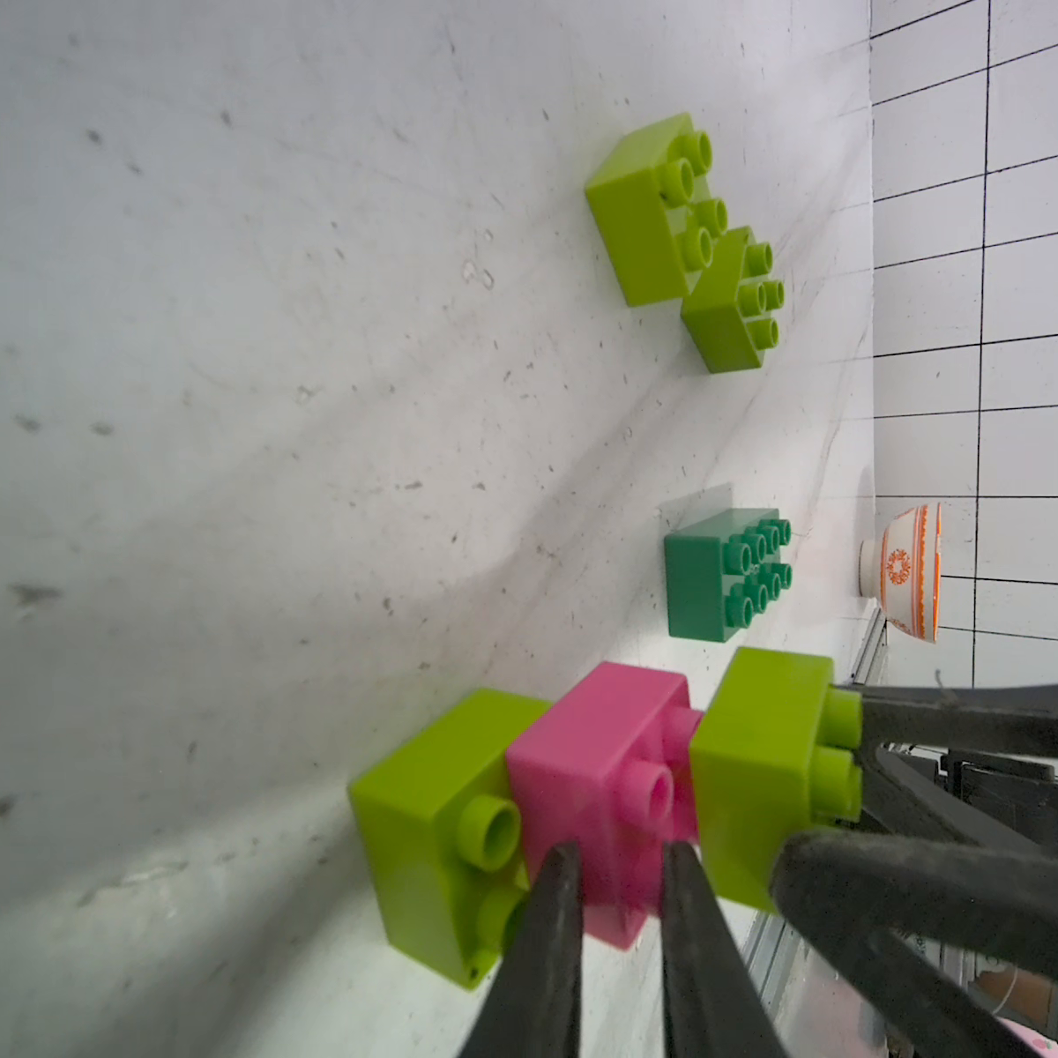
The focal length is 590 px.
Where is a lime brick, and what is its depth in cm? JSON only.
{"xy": [777, 780], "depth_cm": 9.6}
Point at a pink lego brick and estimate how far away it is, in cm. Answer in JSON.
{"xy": [600, 765], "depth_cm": 9.0}
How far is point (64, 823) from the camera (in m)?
0.064
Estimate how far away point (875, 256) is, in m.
0.591
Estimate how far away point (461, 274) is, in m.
0.111
